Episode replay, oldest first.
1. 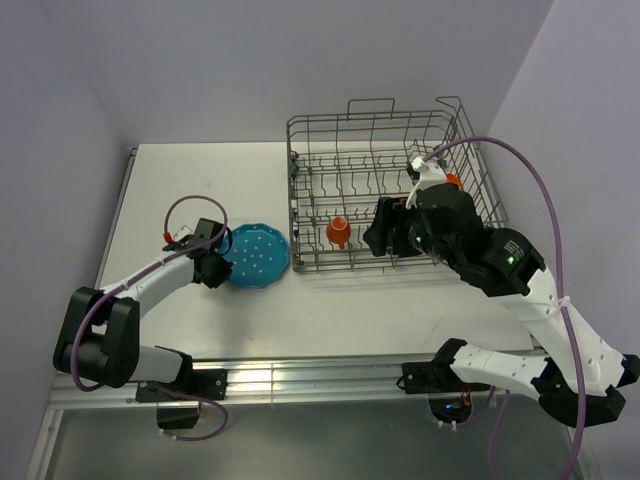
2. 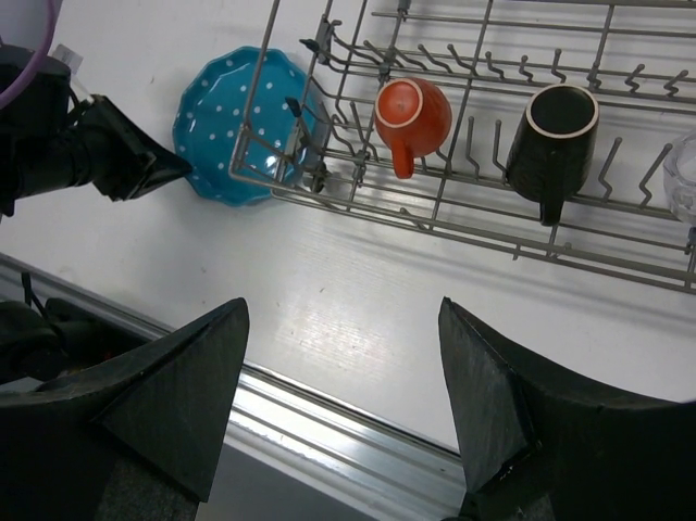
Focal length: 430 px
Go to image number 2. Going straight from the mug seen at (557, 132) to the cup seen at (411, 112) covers 10.8 cm.
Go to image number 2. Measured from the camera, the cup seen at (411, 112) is 32.7 cm away.
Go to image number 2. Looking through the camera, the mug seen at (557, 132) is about 30.9 cm away.
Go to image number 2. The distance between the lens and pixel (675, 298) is 38.5 cm.
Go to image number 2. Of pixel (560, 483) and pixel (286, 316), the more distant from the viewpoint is pixel (286, 316).
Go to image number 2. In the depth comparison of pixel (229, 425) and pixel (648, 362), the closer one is pixel (648, 362).
